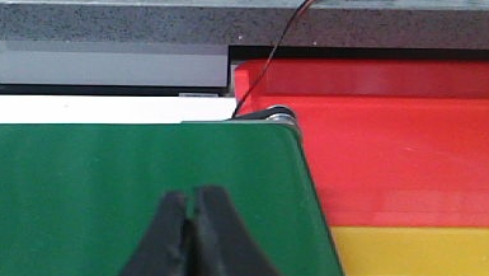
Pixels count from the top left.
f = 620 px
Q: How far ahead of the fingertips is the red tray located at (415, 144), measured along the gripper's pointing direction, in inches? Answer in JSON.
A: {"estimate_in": 14.5}
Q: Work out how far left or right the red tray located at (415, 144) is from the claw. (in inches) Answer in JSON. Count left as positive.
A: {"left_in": -7.1}
